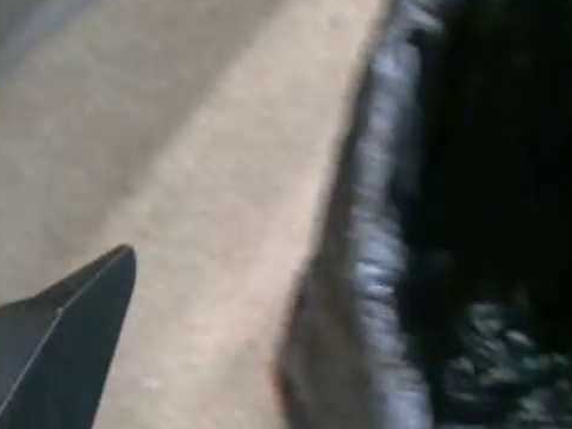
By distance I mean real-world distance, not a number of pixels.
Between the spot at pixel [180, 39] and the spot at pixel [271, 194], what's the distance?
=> About 16.3 centimeters apart.
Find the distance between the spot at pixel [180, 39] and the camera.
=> I'd estimate 55.2 centimeters.
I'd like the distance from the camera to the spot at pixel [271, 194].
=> The spot at pixel [271, 194] sits about 46.5 centimeters away.
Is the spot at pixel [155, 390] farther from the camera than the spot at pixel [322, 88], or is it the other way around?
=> The spot at pixel [322, 88] is further away.
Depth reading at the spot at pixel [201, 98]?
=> That's 51.6 centimeters.
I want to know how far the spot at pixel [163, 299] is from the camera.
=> I'd estimate 44.1 centimeters.
